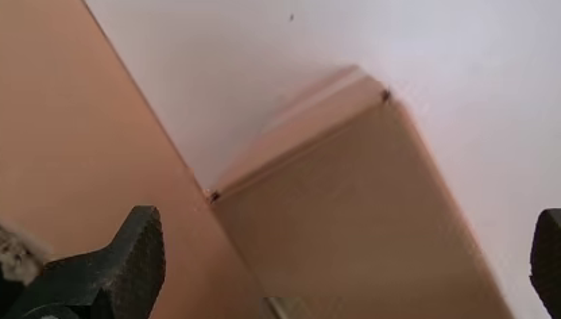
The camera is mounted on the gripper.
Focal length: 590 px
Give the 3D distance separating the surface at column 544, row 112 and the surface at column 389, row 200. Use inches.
Looks like 9.8 in.
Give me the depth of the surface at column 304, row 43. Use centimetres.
Its depth is about 36.4 cm.
